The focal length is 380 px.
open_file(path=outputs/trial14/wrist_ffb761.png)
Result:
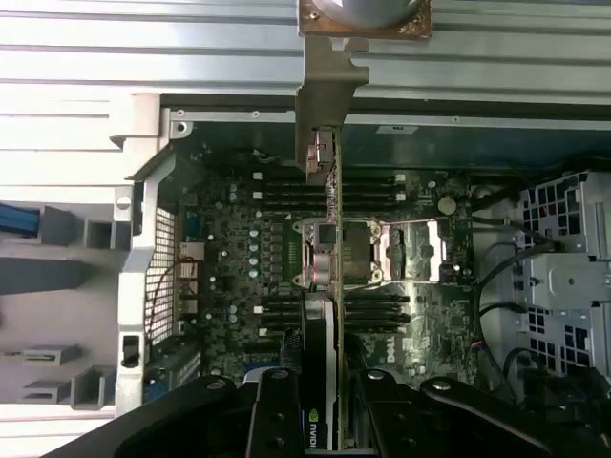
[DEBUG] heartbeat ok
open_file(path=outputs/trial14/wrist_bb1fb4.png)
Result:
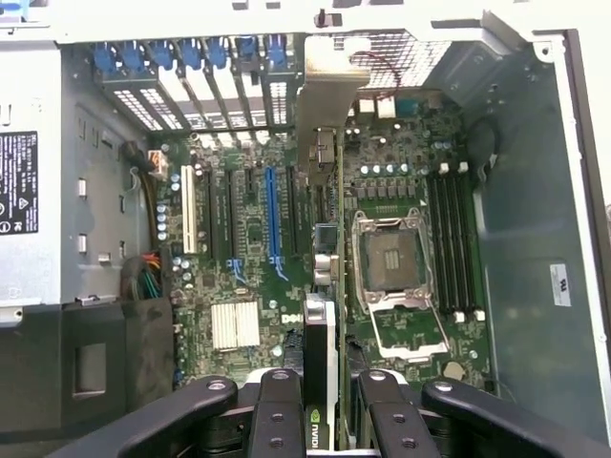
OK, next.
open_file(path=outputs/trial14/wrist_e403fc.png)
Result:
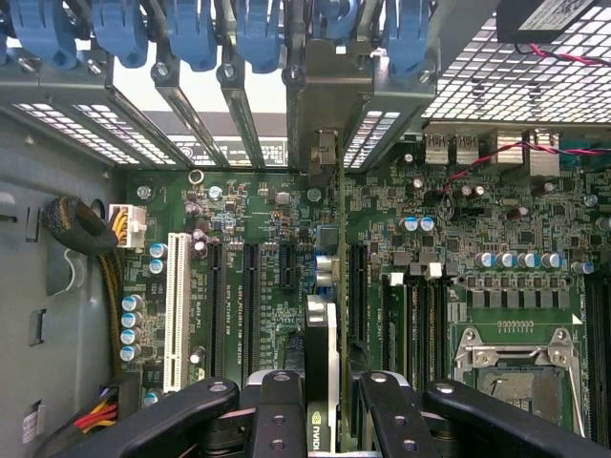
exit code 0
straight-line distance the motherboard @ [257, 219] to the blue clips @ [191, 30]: 5.1 inches.
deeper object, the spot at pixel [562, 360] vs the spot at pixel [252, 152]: The spot at pixel [562, 360].
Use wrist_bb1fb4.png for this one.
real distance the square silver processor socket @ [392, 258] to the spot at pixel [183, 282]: 8.1 inches.
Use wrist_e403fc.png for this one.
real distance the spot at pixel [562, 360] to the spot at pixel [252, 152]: 8.5 inches.
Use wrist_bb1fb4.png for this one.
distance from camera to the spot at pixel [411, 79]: 13.6 inches.
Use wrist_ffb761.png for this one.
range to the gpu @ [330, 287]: 5.9 inches.
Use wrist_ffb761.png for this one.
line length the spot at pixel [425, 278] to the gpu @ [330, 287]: 9.9 inches.
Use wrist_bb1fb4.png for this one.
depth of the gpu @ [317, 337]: 4.9 inches.
